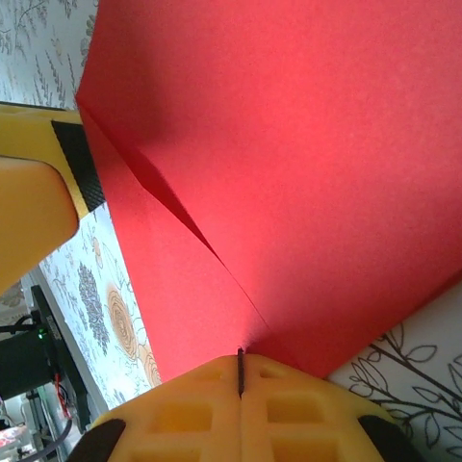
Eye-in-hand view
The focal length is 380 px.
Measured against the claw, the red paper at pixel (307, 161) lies right.
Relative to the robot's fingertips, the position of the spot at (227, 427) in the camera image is lower.
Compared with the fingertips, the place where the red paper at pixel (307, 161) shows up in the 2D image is higher.
